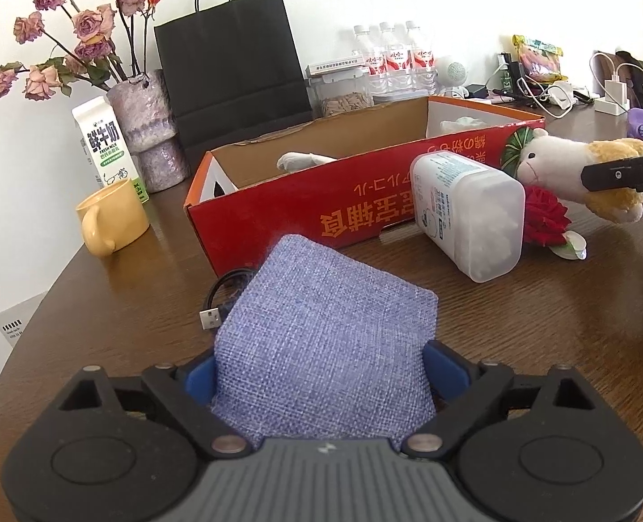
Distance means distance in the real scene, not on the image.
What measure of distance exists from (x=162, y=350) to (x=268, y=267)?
11.1cm

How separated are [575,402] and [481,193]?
0.414 ft

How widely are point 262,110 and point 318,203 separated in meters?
0.433

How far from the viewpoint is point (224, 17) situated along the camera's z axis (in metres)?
0.480

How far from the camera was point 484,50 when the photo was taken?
0.678 m

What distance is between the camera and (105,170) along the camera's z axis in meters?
0.503

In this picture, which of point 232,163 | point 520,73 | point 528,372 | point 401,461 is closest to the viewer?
point 401,461

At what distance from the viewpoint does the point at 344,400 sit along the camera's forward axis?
0.126m

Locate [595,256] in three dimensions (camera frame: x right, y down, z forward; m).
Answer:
(0.198, -0.004, 0.182)

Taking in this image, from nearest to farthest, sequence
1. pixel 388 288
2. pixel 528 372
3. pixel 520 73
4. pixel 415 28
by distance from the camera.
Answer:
pixel 528 372
pixel 388 288
pixel 415 28
pixel 520 73

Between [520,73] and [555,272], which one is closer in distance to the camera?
[555,272]

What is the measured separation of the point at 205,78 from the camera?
0.530m

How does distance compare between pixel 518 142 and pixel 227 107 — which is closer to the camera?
pixel 518 142

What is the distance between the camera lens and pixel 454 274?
20.6 centimetres

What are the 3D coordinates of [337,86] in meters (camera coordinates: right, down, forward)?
(0.029, -0.333, 0.576)

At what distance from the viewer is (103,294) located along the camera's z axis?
0.995ft

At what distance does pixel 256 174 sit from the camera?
1.429ft

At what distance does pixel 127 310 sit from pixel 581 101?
3.567ft

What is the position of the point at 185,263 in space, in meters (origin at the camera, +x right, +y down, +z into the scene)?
(-0.134, 0.002, 0.311)

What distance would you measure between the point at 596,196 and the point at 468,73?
0.715 m

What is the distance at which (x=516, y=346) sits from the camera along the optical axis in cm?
14.8

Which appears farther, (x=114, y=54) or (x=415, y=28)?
(x=415, y=28)

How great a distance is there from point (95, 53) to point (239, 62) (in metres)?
0.274
